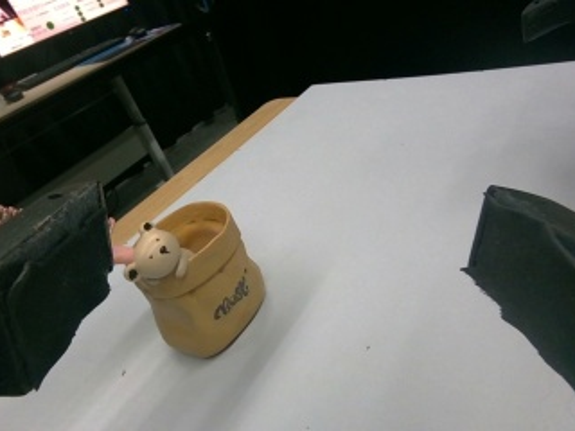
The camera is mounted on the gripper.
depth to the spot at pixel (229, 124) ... 2.421 m
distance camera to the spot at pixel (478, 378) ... 0.209 m
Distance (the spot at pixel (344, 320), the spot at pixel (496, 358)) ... 0.088 m
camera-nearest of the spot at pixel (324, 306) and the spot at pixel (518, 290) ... The spot at pixel (518, 290)
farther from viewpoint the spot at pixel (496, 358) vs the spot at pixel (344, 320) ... The spot at pixel (344, 320)
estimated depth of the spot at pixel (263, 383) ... 0.240 m
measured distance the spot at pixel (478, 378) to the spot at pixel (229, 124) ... 2.352 m
